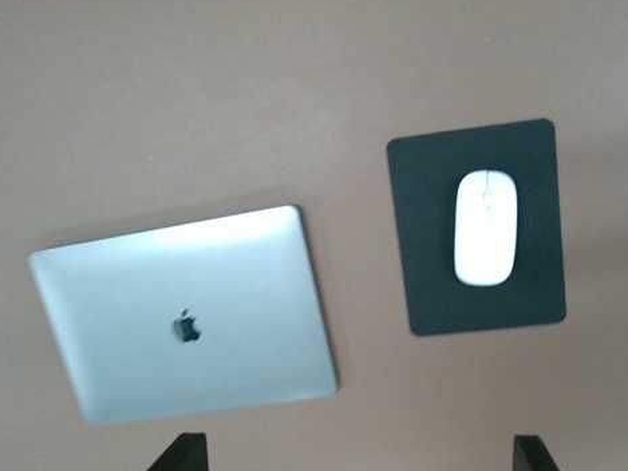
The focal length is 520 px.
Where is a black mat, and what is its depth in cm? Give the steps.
Pixel: (422, 241)
Endpoints: (469, 128), (492, 329)
Apparent size = sqrt((492 - 469)^2 + (329 - 128)^2) = 202 px
Physical size: about 20.8 cm
Distance from the camera = focal length * physical size / apparent size = 520 * 20.8 / 202 = 53.5 cm
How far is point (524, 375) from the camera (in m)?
0.561
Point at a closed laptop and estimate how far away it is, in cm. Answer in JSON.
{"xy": [189, 325], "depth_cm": 56.7}
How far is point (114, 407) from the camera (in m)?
0.600
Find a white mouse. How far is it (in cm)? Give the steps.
Pixel: (485, 226)
Endpoints: (486, 170), (486, 285)
Apparent size = 285 - 170 = 115 px
Physical size: about 11.3 cm
Distance from the camera = focal length * physical size / apparent size = 520 * 11.3 / 115 = 51.1 cm
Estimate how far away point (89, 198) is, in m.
0.549
